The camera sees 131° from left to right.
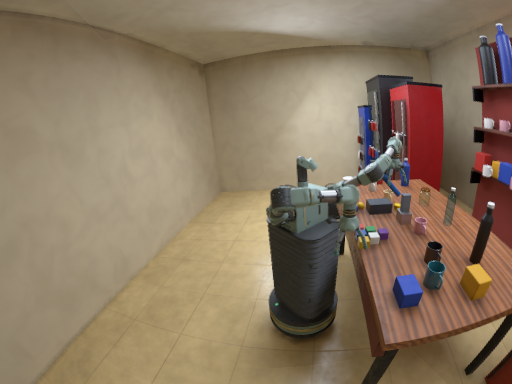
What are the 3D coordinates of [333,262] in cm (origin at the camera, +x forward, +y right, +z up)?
(131.6, 49.1, -44.7)

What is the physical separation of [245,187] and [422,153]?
3.82 meters

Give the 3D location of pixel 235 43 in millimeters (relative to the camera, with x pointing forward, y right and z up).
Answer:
(3452, -373, 2700)

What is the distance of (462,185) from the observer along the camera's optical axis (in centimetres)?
297.1

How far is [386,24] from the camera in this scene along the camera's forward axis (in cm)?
244.8

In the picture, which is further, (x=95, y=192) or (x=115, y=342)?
(x=95, y=192)

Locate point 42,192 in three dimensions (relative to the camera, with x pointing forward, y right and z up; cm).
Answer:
(131.7, -184.9, -0.4)

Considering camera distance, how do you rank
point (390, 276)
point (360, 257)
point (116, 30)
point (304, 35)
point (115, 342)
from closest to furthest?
point (390, 276) < point (360, 257) < point (115, 342) < point (116, 30) < point (304, 35)

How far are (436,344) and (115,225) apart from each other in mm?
3299

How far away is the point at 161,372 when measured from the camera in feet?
3.91

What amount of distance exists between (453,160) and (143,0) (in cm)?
555.4

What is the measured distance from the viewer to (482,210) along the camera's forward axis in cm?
171.5

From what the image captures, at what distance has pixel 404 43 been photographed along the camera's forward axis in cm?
314.8

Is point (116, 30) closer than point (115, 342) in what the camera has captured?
No

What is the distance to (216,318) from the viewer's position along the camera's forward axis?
1.76 m

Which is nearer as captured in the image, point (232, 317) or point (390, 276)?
point (390, 276)

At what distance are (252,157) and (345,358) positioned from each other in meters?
4.32

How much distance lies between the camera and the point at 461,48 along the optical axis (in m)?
2.14

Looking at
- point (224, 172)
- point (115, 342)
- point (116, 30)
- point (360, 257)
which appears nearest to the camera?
point (360, 257)

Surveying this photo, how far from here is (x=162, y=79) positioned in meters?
3.08

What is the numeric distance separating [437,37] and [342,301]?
4.64 metres

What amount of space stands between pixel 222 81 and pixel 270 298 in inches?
176.48

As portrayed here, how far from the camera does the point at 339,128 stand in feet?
14.33
